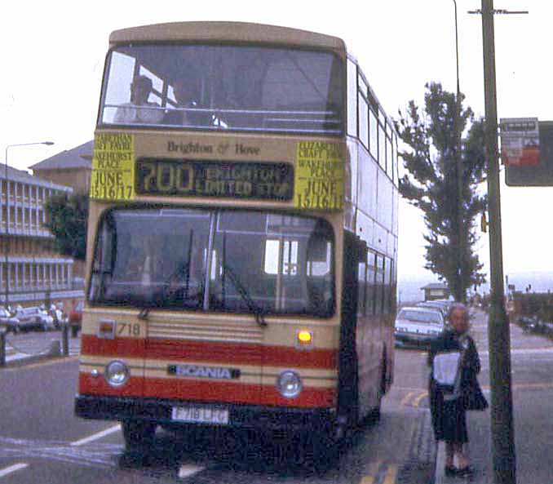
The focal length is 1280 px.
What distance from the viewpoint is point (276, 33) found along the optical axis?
42.6 ft

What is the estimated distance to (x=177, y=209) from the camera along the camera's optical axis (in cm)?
1261

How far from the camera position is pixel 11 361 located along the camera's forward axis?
31.9 metres

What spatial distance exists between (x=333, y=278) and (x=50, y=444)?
4253mm

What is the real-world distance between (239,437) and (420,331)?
93.8 ft

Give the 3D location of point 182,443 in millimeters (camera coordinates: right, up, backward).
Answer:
(-1122, -2399, -15180)

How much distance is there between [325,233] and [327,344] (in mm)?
1090

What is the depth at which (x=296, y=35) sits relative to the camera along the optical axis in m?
12.9

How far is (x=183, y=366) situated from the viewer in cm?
1241

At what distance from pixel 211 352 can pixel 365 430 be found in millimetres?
6465

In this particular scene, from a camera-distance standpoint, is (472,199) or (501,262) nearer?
(501,262)

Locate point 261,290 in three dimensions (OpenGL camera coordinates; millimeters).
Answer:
(-146, -467, -12367)

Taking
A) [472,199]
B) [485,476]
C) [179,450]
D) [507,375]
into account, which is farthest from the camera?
[472,199]

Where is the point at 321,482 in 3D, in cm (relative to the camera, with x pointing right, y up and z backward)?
(43, -230, -1220)

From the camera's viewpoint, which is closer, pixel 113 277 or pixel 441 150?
pixel 113 277

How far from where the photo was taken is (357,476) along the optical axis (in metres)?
12.7

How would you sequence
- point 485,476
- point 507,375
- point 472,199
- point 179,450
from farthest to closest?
point 472,199
point 179,450
point 485,476
point 507,375

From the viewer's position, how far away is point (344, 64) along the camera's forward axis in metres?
13.0

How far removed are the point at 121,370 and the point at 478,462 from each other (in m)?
3.82

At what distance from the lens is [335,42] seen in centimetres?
1295

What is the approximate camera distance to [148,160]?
12.8m

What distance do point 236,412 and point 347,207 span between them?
234 centimetres

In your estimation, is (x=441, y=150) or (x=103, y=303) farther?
(x=441, y=150)
